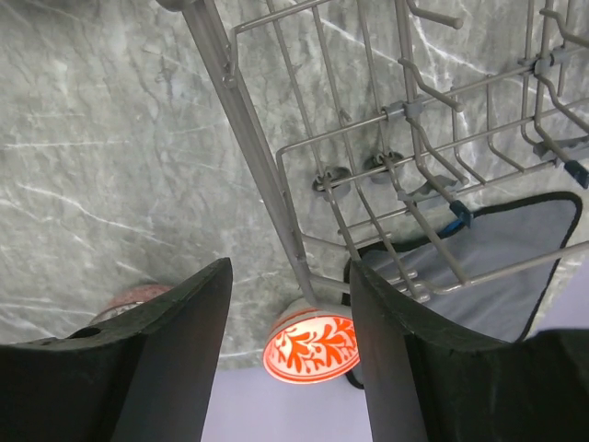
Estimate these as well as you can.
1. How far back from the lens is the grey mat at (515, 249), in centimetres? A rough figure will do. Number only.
42
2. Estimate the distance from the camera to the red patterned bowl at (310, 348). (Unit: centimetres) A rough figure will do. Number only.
44
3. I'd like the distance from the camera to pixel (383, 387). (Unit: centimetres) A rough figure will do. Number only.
8
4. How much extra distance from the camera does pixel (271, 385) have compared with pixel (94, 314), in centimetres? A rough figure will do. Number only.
11
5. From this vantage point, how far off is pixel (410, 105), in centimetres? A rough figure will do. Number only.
29
